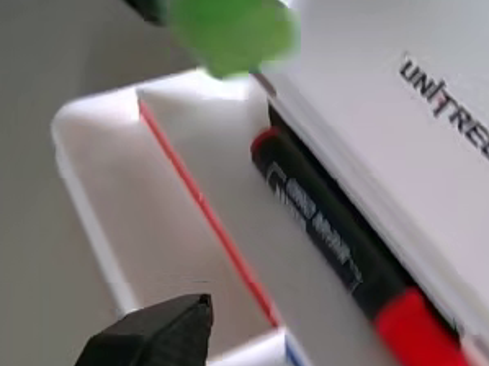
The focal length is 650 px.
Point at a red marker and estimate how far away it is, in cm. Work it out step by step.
Location: (391, 301)
Edge pixels: (340, 278), (383, 246)
Size in pixels = √((383 - 340)² + (278 - 246)²) = 54 px
True size ≈ 1.9 cm
Depth = focal length × true size / size in pixels = 650 × 1.9 / 54 = 22.9 cm
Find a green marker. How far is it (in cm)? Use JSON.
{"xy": [231, 23], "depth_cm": 18.5}
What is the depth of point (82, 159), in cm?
25.4
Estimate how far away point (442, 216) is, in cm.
22.1
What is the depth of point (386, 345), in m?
0.216
